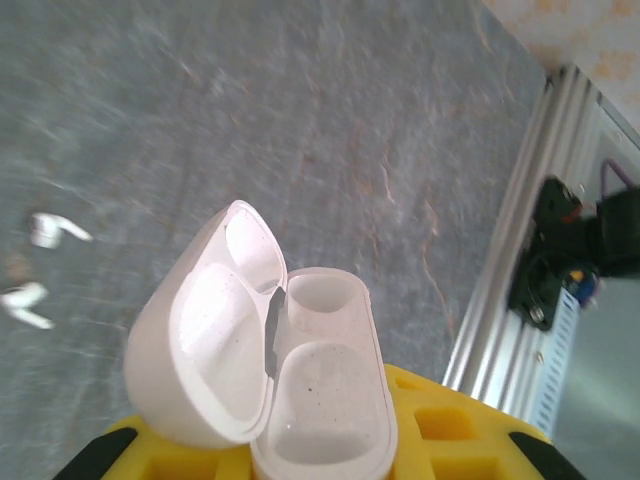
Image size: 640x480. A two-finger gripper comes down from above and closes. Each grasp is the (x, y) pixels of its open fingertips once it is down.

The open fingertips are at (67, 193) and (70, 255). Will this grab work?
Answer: No

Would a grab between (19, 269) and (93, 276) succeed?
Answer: No

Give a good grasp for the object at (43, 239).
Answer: [[20, 211], [100, 257]]

